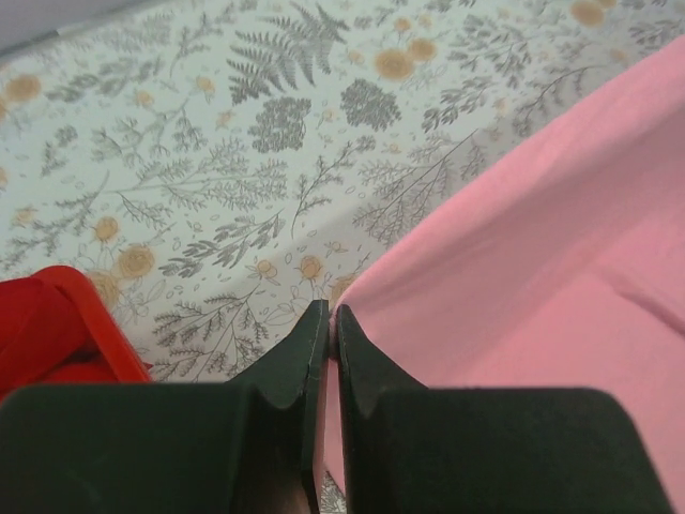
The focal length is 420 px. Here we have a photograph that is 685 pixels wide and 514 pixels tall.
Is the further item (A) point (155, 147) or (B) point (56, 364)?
(A) point (155, 147)

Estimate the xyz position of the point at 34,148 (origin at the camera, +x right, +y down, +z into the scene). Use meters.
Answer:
(-0.260, -0.098, 0.361)

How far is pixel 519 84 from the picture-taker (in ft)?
1.468

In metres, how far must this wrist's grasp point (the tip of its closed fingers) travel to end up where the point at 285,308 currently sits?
0.199

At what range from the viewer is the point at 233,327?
0.334 meters

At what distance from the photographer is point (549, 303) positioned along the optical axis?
275mm

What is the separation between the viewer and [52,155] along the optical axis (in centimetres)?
36.1

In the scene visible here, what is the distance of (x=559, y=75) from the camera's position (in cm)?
45.8

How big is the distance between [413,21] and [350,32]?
0.244 ft

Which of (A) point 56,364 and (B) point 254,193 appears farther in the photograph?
(B) point 254,193

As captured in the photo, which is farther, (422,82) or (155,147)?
(422,82)

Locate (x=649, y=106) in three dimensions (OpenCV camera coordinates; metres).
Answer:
(0.196, -0.096, 0.258)

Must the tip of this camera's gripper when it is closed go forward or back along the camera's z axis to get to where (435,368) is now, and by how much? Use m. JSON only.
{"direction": "forward", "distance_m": 0.106}

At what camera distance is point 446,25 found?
1.515 feet

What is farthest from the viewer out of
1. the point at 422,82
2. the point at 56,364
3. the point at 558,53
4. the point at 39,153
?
the point at 558,53

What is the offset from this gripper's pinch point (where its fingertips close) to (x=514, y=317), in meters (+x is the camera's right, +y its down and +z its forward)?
(0.118, 0.018, 0.120)

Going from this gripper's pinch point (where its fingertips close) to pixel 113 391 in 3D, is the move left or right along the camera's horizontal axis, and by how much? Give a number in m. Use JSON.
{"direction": "left", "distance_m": 0.016}

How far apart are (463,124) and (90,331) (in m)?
0.372

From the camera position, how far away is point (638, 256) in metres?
0.277

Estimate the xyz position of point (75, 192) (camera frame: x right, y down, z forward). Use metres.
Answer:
(-0.220, -0.058, 0.353)

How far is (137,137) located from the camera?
37.5cm

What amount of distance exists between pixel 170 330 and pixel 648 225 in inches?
13.82

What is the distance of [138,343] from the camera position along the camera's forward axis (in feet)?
1.054

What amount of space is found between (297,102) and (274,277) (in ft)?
0.584

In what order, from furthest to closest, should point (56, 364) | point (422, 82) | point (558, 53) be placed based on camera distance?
point (558, 53)
point (422, 82)
point (56, 364)

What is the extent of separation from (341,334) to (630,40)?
58.4cm
